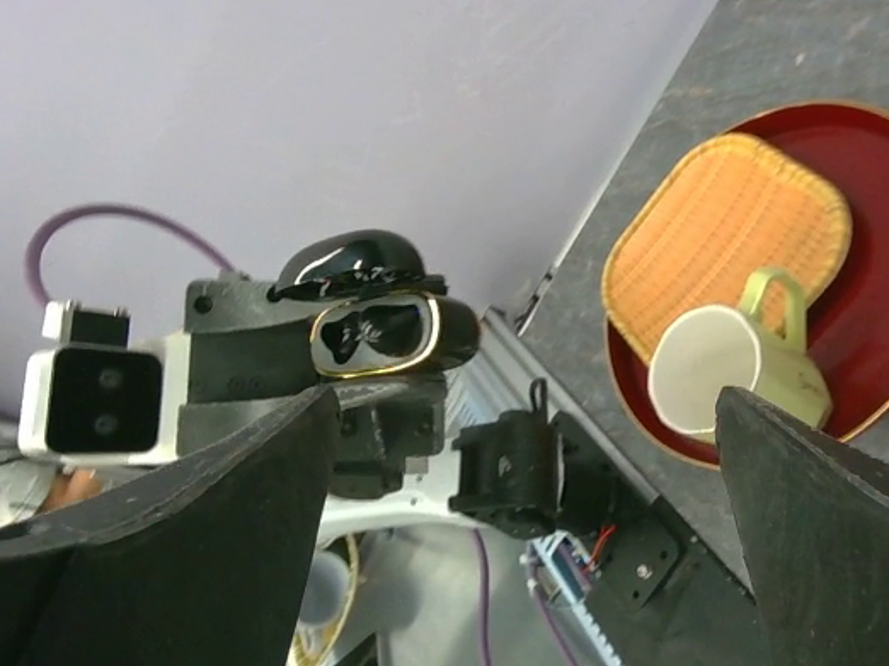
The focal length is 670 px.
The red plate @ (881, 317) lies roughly 384 mm from the fingertips.
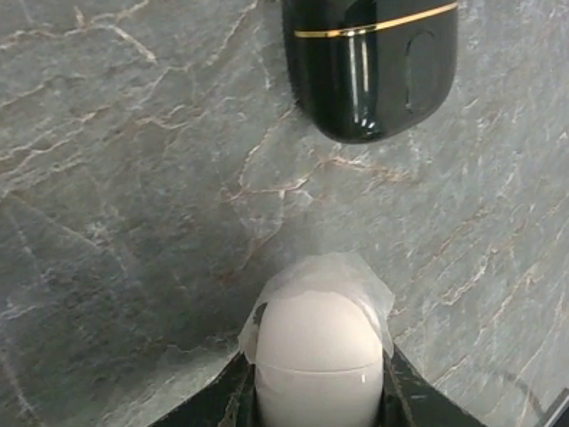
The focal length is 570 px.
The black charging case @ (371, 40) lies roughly 76 mm from the fingertips.
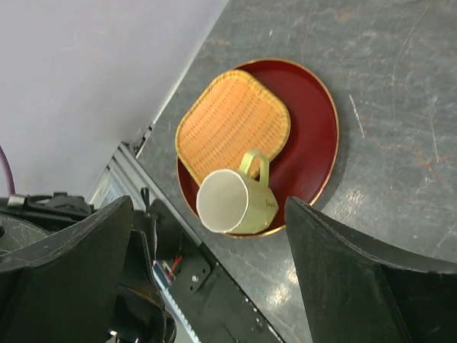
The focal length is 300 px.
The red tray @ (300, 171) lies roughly 326 mm from the fingertips.
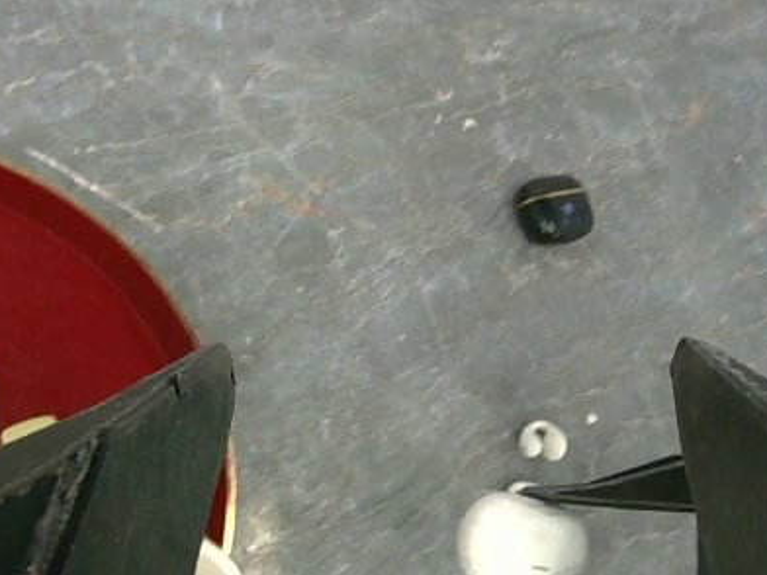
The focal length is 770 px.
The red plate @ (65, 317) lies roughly 257 mm from the fingertips.
